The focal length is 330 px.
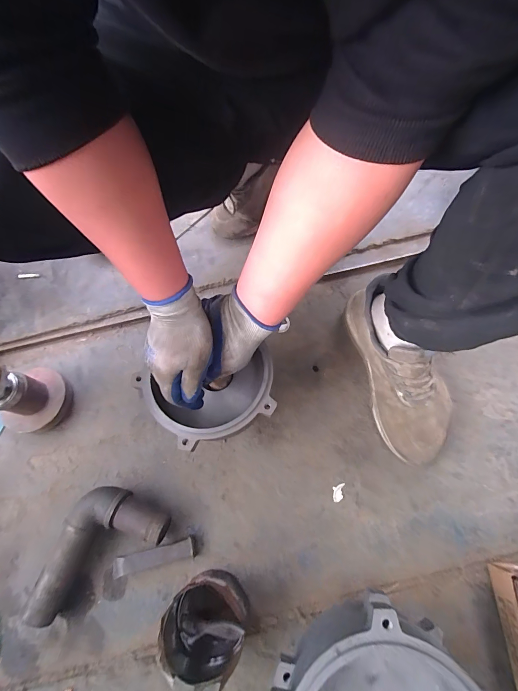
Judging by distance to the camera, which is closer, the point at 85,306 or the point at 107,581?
the point at 107,581

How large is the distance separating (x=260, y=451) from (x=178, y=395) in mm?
196

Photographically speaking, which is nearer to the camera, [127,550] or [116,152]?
[116,152]

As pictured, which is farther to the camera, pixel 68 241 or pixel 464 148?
pixel 68 241

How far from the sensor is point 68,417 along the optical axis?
1.945 ft

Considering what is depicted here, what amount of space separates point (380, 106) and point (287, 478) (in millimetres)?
486

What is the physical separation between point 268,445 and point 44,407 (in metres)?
0.39

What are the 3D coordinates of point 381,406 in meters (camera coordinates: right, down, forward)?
(0.194, 0.096, 0.518)

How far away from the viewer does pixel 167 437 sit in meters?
0.57

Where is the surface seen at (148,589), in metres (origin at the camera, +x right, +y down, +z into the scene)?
(-0.162, 0.357, 0.480)

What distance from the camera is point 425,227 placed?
0.69 meters

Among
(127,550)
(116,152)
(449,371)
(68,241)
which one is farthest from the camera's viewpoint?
(449,371)

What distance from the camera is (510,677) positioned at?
42.8 cm

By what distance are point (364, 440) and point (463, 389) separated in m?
0.20

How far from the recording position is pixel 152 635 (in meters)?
0.46

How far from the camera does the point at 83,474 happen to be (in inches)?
21.86

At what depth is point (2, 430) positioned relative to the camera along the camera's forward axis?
596mm

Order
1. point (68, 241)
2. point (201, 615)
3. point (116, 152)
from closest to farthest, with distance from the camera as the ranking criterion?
point (116, 152)
point (68, 241)
point (201, 615)

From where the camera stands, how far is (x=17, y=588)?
0.49 metres

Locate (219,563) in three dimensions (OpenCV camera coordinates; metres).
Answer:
(-0.059, 0.327, 0.490)

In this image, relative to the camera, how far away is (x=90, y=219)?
298 mm

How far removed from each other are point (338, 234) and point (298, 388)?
33.1cm

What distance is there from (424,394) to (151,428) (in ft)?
1.49
